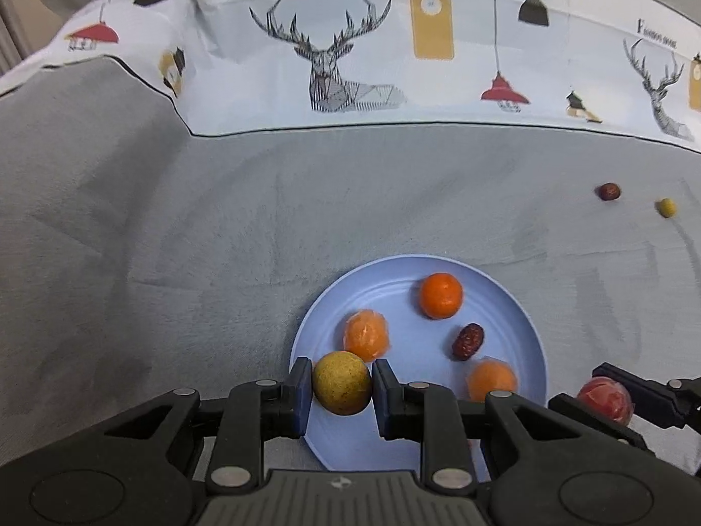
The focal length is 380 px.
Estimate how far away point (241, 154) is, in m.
0.396
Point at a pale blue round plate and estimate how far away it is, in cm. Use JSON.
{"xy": [345, 443], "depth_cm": 25.2}
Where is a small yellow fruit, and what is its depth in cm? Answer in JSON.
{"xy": [663, 210], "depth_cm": 37.3}
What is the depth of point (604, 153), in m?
0.421
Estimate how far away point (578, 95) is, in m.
0.472
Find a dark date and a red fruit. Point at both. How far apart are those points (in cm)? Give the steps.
Dark date: at (469, 340), depth ~ 27.7 cm
Red fruit: at (607, 396), depth ~ 13.8 cm
Offset in the image plane ~ 2.7 cm
Depth offset = 27.7 - 13.8 = 13.9 cm
Straight-line distance = sqrt(offset in the image plane**2 + depth offset**2) = sqrt(2.7**2 + 13.9**2) = 14.2 cm
